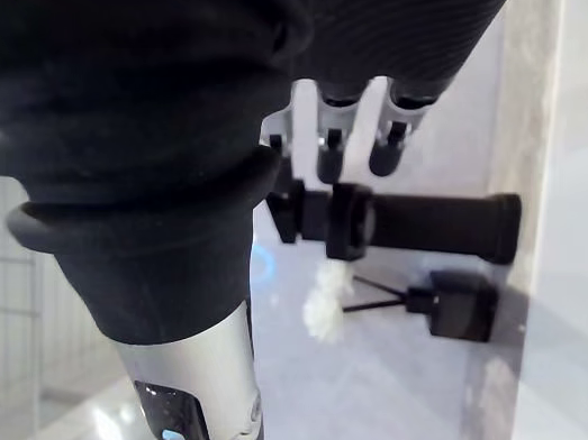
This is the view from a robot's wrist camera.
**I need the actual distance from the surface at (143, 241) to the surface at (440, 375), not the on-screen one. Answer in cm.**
about 32.5 cm

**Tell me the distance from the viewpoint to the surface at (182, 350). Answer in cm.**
about 6.7 cm

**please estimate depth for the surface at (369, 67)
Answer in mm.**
about 80 mm

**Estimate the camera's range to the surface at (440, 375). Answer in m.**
about 0.304 m

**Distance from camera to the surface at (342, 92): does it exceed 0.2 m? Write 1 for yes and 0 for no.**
0

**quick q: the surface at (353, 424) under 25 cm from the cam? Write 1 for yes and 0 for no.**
0

